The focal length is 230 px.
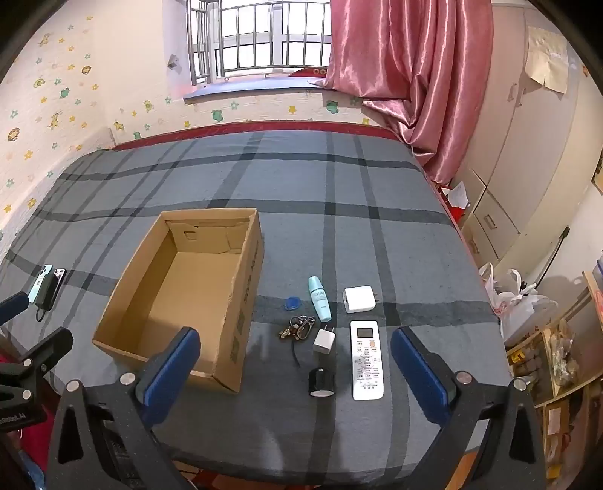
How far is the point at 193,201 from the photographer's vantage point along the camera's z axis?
619 millimetres

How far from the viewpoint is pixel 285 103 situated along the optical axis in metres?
1.105

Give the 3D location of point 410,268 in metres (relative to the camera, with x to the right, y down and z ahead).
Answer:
(0.240, 0.014, 0.449)

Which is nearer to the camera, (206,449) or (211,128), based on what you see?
(206,449)

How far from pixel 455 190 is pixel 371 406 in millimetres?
1452

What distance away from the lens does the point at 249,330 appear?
36.7cm

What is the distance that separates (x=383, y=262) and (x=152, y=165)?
0.964 meters

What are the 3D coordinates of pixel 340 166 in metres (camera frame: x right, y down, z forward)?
(0.146, -0.319, 0.728)

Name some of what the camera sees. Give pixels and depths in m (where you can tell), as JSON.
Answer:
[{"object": "black cylinder", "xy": [320, 383], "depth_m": 0.290}, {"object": "teal bottle", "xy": [320, 298], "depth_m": 0.392}, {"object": "small white plug", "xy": [324, 340], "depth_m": 0.340}, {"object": "blue tag", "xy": [290, 302], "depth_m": 0.404}, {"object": "mint phone", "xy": [37, 284]}, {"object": "pink curtain", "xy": [411, 75]}]

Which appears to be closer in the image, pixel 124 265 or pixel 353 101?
pixel 124 265

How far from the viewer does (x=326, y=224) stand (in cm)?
54.2

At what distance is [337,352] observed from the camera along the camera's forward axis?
345 millimetres

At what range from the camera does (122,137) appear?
47.41 inches

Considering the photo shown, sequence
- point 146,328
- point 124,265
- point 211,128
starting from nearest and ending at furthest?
point 146,328
point 124,265
point 211,128

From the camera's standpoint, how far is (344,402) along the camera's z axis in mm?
288

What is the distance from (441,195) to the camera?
4.162ft

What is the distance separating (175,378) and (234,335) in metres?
0.225

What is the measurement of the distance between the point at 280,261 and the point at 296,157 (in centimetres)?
46.8
